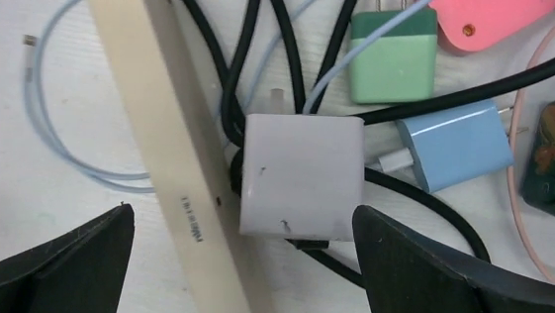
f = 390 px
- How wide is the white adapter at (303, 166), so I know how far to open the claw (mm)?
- 53 millimetres
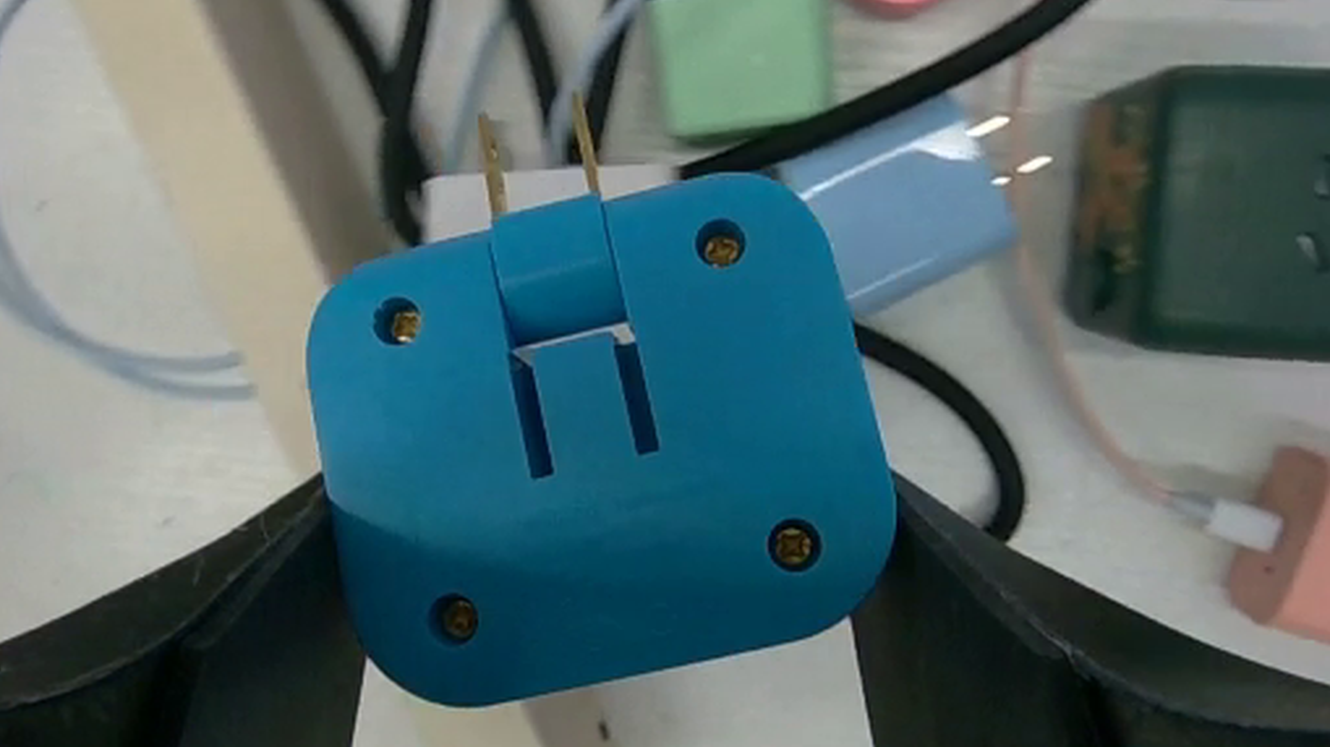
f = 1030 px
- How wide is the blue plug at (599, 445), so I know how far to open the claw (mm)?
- 62 millimetres
